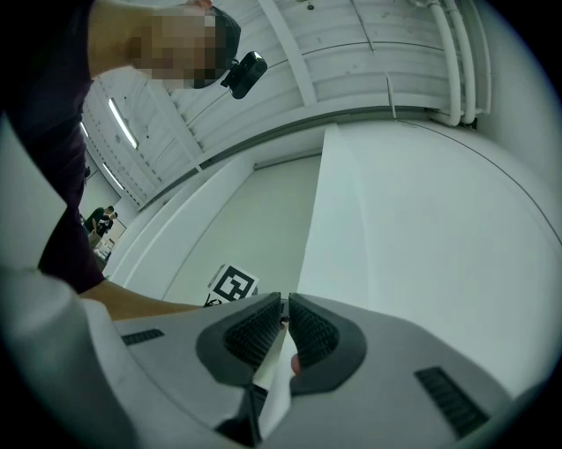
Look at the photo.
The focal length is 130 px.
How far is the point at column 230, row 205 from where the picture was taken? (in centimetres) The depth is 96.4 centimetres.
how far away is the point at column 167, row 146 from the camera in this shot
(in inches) About 68.0 inches from the camera.
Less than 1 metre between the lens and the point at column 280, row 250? yes
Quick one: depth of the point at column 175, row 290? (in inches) Estimated at 22.8 inches.
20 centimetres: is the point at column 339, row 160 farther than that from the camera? yes
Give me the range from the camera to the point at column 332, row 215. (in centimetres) Somewhere near 25.1 centimetres.
